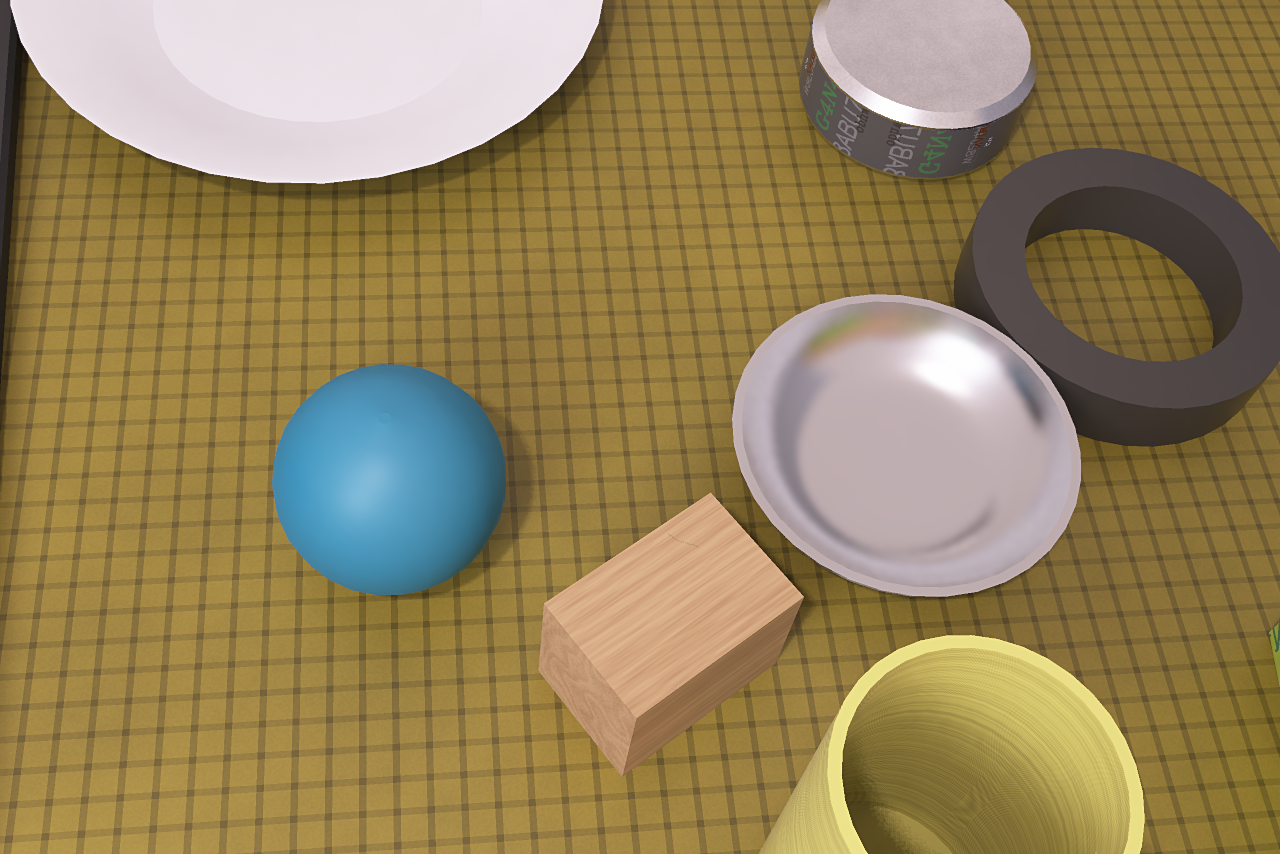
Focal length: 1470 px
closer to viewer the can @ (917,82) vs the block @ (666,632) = block
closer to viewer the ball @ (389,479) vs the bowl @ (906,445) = ball
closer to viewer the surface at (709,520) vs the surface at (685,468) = surface at (709,520)
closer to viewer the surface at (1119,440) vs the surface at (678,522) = surface at (678,522)
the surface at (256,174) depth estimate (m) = 0.49
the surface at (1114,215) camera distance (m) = 0.54
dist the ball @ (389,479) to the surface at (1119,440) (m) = 0.25
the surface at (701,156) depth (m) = 0.55
